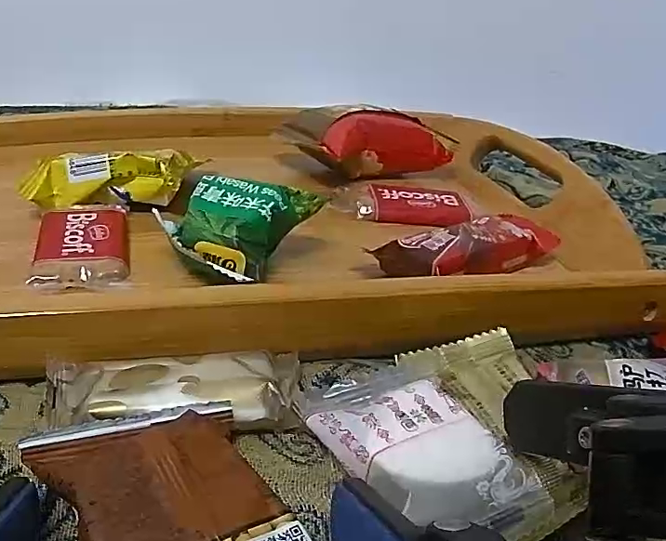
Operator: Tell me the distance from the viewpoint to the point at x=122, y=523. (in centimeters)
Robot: 12.9 cm
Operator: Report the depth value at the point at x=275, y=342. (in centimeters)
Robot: 20.7 cm
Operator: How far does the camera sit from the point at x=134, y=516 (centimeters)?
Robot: 13.1 cm
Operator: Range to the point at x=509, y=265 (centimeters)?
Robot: 27.5 cm
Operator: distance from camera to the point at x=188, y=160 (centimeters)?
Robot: 33.2 cm
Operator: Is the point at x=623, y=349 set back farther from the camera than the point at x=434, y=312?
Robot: Yes
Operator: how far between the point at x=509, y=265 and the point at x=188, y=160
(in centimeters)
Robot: 16.1 cm
